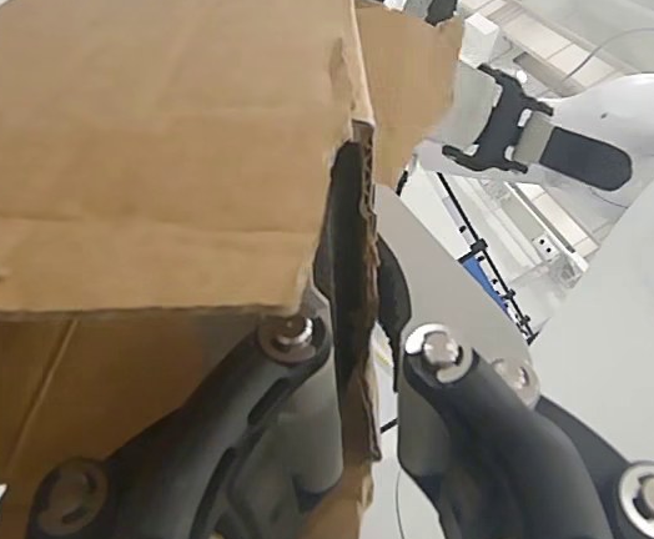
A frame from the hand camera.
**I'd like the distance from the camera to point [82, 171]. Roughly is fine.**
83 mm

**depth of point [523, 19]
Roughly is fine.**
6513 mm

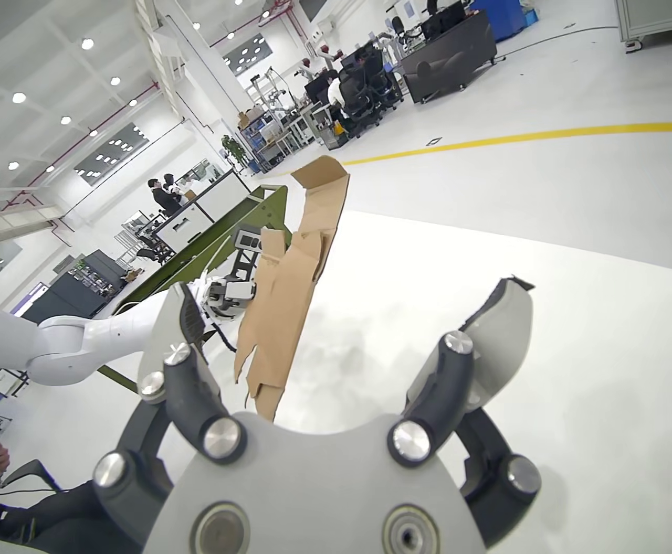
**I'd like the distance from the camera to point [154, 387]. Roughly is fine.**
78 mm

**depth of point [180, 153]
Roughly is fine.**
5947 mm

